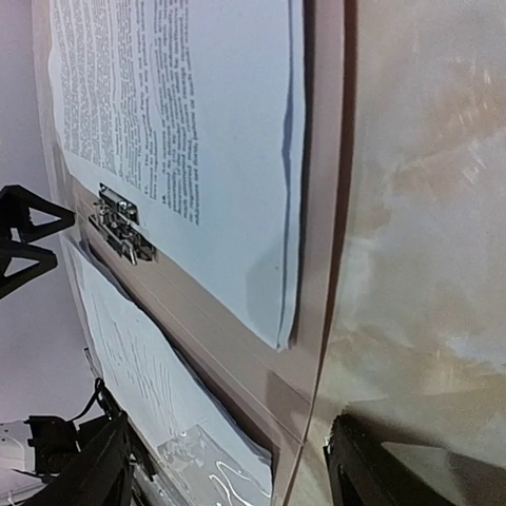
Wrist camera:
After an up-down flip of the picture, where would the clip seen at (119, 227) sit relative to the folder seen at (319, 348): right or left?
left
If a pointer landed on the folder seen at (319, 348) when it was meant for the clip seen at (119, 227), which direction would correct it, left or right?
left
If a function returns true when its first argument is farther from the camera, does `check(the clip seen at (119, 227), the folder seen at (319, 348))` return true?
yes
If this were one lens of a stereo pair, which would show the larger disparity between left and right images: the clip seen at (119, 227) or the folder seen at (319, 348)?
the folder
